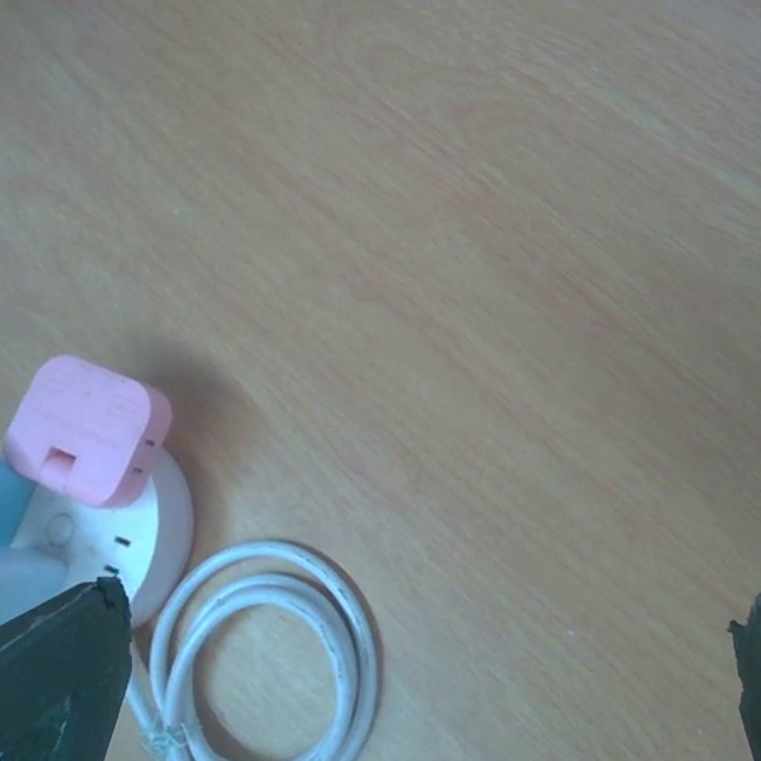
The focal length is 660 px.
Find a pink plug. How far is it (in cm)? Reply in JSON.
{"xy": [89, 427], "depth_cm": 28.0}
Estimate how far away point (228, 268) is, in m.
0.34
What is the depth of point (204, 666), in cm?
29.2
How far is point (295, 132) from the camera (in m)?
0.35
